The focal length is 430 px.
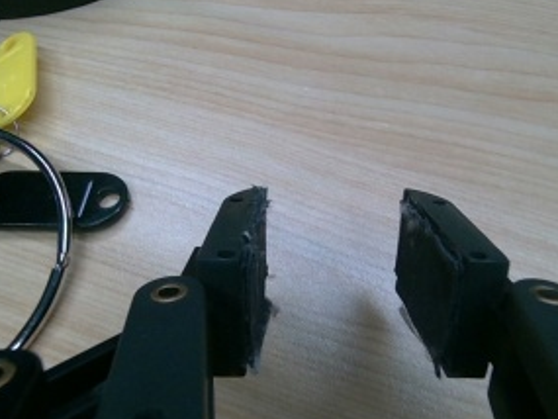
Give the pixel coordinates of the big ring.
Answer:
(51, 232)

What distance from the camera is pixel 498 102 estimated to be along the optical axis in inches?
6.37

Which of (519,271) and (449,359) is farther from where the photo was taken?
(519,271)

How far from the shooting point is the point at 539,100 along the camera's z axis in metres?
0.163

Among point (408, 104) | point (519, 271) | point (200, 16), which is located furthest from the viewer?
point (200, 16)

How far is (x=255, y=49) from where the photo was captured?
0.174 metres

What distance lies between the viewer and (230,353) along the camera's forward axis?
76 mm

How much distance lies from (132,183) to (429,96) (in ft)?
0.373

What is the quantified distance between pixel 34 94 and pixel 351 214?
0.370 ft

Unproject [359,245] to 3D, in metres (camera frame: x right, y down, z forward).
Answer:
(0.025, 0.011, 0.129)

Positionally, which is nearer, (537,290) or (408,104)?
(537,290)

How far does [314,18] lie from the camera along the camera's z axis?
0.186 metres

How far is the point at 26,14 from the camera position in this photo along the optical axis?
0.181m

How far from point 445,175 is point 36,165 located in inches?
5.36

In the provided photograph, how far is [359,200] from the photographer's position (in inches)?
5.40

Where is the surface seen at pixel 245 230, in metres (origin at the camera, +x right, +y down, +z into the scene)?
(-0.006, 0.004, 0.081)

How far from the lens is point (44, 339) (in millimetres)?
113

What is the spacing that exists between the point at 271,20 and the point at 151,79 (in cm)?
5.9
